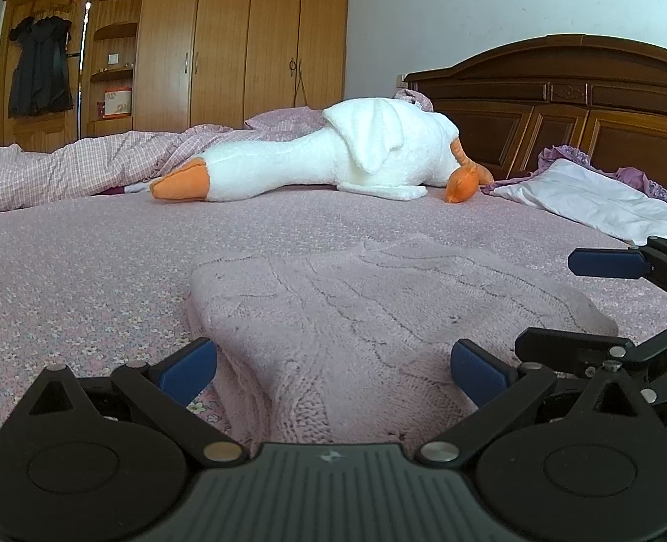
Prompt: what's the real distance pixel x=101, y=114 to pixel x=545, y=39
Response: 3025 mm

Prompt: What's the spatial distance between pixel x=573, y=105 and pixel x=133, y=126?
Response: 2663 mm

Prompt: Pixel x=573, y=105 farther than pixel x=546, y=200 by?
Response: 279 mm

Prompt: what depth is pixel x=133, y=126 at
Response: 2248 mm

